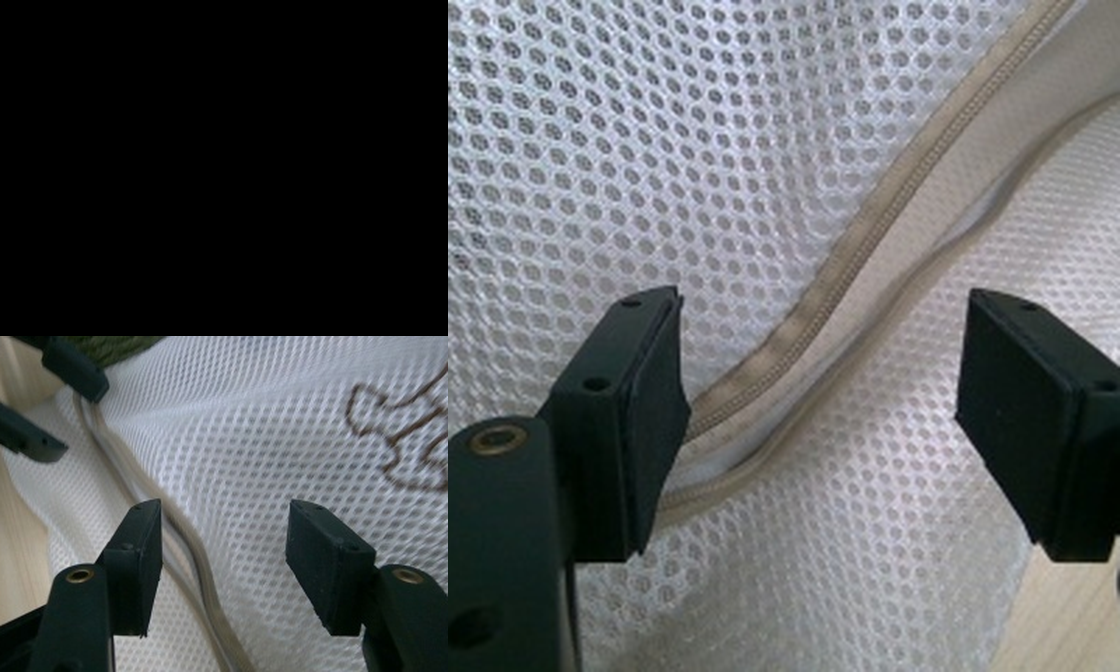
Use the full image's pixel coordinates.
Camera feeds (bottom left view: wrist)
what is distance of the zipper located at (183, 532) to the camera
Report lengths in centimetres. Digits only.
16.8

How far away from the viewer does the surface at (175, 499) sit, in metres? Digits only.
0.171

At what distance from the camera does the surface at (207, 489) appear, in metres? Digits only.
0.168

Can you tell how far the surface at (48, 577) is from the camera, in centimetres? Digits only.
18.1

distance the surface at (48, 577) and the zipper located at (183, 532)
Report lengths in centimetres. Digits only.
9.3

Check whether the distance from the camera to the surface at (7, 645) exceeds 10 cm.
no

